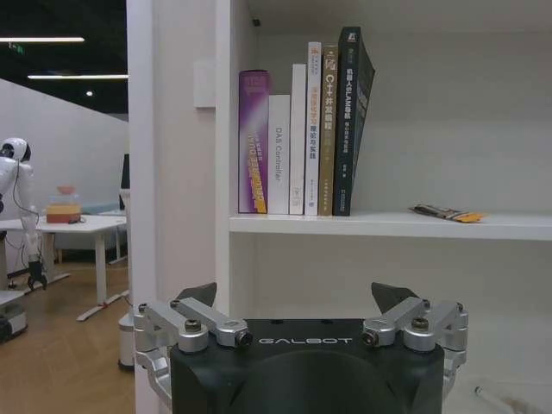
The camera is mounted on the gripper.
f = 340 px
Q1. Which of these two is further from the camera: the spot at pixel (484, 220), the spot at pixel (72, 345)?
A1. The spot at pixel (72, 345).

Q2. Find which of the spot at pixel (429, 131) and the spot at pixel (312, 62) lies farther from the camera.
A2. The spot at pixel (429, 131).

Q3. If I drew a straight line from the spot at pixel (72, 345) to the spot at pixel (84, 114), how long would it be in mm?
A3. 3462 mm.

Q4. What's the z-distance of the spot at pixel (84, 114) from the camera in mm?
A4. 4632 mm.

